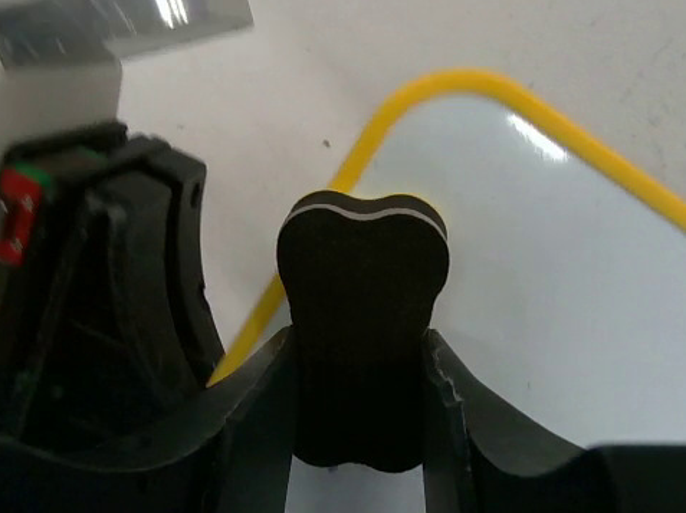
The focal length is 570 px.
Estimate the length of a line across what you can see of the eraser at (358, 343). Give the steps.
Physical size ≈ 6.8 cm
Edges: (354, 462), (364, 200)
Size in the image = √((364 − 354)² + (462 − 200)²) = 262 px
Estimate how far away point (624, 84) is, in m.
0.392
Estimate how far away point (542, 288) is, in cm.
15.0
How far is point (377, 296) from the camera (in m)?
0.131
